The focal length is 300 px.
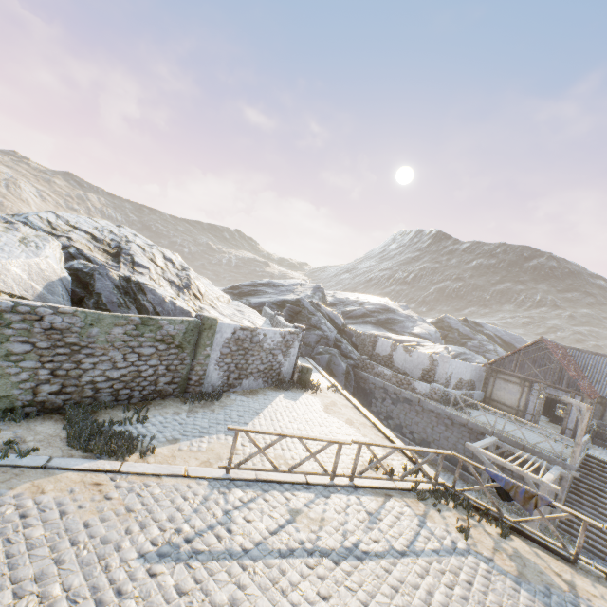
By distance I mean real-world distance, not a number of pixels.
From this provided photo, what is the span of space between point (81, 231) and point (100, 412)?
12.3 m

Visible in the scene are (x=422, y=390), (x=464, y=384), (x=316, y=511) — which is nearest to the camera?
(x=316, y=511)

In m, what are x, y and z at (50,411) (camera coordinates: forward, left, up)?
(8.47, 7.05, -3.00)

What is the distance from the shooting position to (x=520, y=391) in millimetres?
21641

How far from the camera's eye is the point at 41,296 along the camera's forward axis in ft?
33.1

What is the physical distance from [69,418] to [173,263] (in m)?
14.0

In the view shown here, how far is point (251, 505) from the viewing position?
685 centimetres

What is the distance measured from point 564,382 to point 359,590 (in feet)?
70.4

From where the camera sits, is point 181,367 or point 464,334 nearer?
point 181,367

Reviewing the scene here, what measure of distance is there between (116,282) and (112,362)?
420cm

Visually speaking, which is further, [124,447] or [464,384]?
[464,384]

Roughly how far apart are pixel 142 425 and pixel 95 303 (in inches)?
211

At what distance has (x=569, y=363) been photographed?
69.7ft

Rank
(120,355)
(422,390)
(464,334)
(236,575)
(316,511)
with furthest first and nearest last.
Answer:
(464,334)
(422,390)
(120,355)
(316,511)
(236,575)

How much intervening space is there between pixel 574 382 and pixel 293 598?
894 inches

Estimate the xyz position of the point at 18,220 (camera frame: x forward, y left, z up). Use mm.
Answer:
(13664, 12831, 3736)

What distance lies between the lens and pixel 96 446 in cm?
730

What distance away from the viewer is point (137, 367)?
33.0 ft

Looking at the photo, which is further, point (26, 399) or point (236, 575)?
point (26, 399)

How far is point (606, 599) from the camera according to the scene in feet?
21.7

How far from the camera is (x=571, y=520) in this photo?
14.8 meters

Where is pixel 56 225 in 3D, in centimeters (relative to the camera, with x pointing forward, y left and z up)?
(1573, 1280, 405)

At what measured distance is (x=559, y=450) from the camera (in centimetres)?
1666
